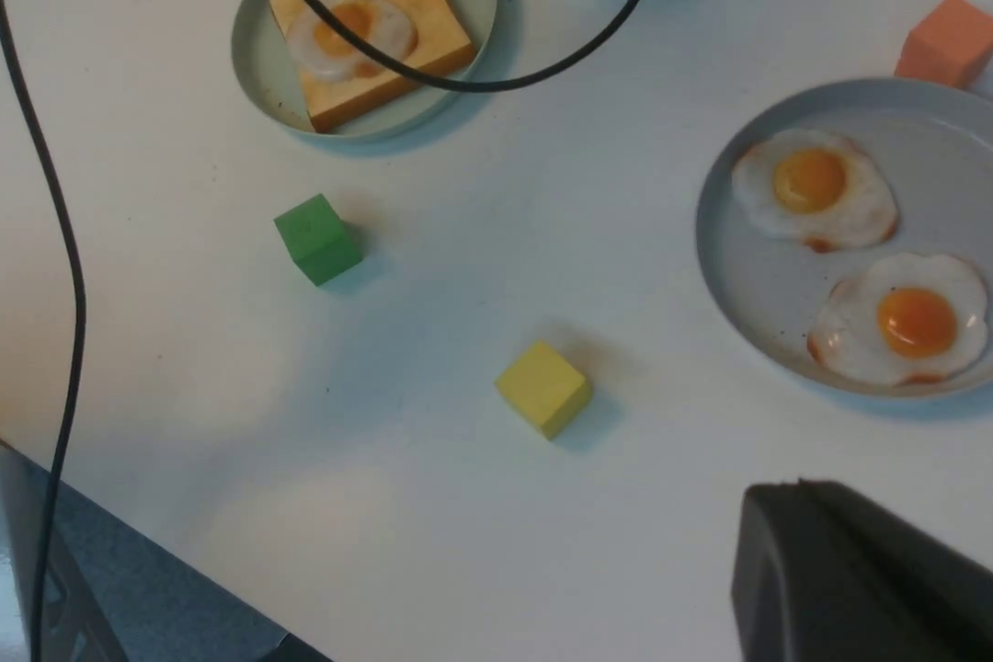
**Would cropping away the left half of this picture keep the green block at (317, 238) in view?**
No

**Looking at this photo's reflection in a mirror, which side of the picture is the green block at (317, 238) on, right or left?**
Right

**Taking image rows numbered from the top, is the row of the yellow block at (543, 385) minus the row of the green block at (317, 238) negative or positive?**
Positive

